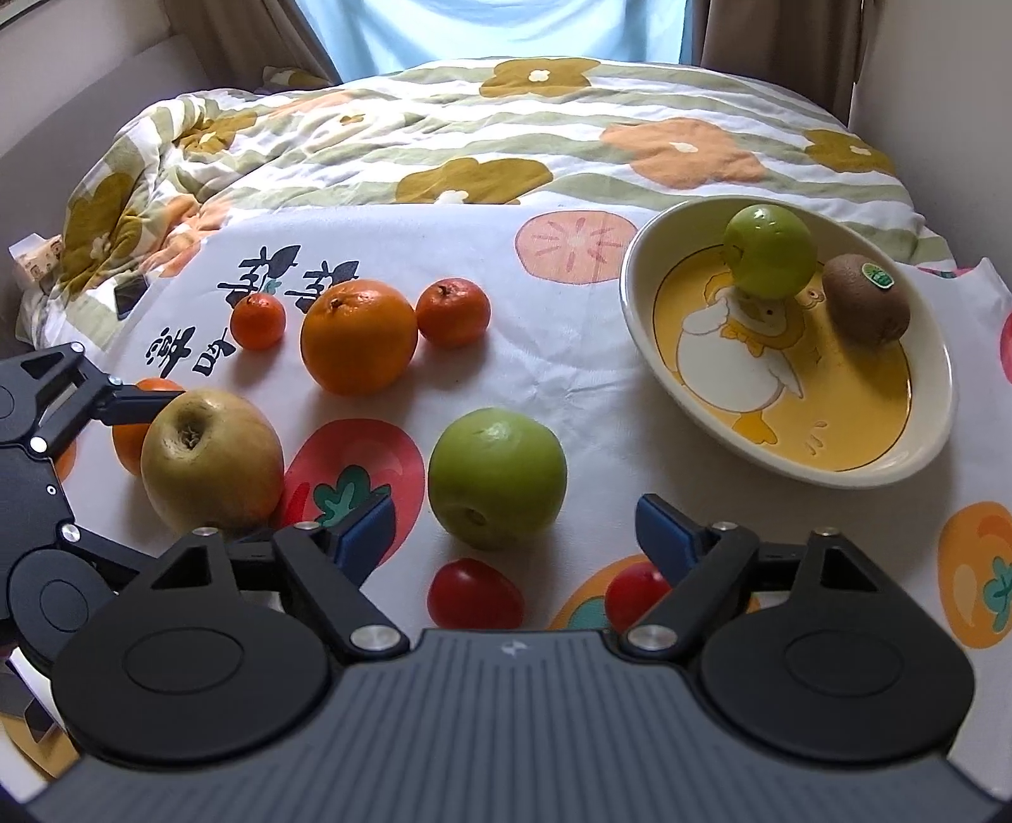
[request] If a divider is placed between the green apple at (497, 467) and the kiwi, on which side of it in the image does the green apple end up, left or right?
[reply] left
[request] Suppose two copies of the kiwi slid sideways at the same speed in opposite directions. Which way, right or left, is the one that exits the photo last going?
[reply] left
[request] If this picture were rotated 90 degrees clockwise, which of the kiwi or the green apple would be further left?
[reply] the green apple
